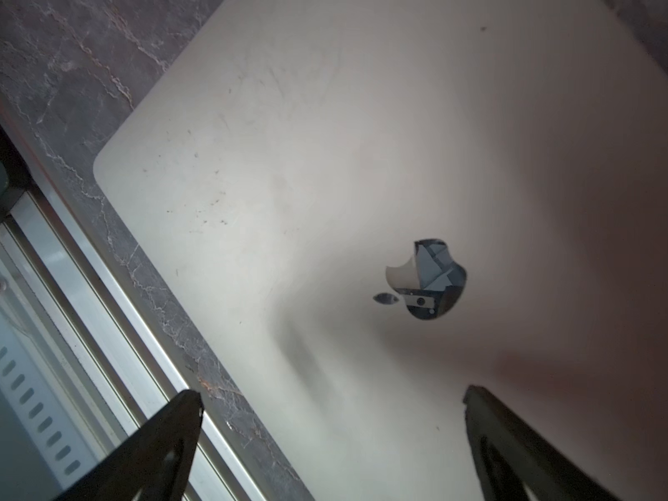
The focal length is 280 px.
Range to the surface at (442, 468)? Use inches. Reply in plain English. The surface at (442, 468) has a depth from the camera of 5.3 in.
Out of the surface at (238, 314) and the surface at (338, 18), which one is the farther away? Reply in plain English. Comparing how far the surface at (238, 314) and the surface at (338, 18) are from the camera, the farther is the surface at (238, 314).
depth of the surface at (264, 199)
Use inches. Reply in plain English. In this image, the depth of the surface at (264, 199) is roughly 5.3 in.
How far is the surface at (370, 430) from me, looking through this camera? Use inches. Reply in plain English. The surface at (370, 430) appears at a camera distance of 5.4 in.
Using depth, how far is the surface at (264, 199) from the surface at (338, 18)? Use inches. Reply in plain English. The straight-line distance between the surface at (264, 199) and the surface at (338, 18) is 3.2 in.
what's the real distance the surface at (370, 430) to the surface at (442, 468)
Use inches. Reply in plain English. The surface at (370, 430) and the surface at (442, 468) sit about 1.4 in from each other.
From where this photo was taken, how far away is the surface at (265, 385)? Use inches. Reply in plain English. The photo places the surface at (265, 385) at a depth of 5.7 in.
